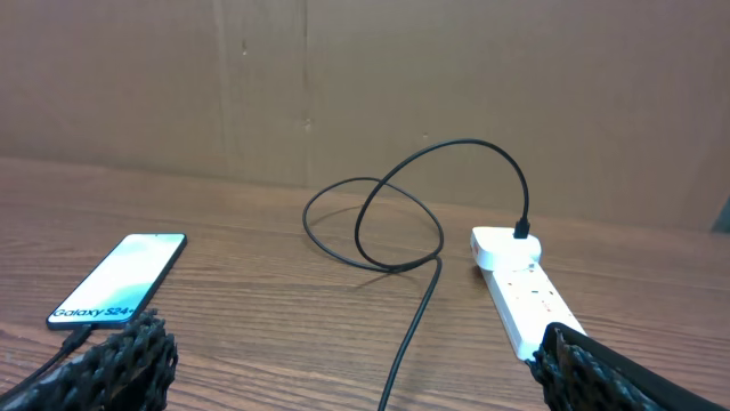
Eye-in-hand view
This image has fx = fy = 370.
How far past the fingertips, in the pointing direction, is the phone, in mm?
215 millimeters
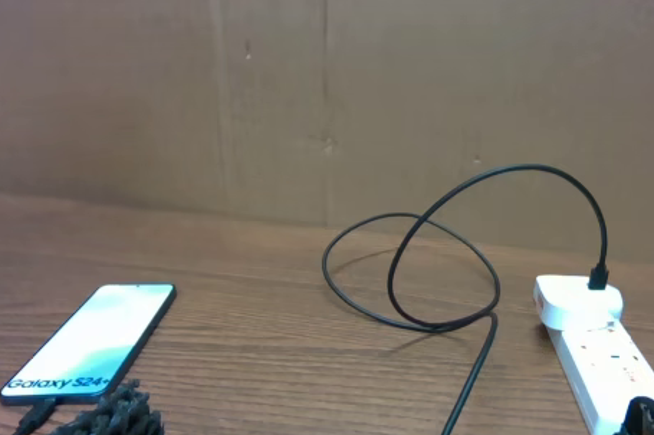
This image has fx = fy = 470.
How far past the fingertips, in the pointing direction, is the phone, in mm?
216 millimeters
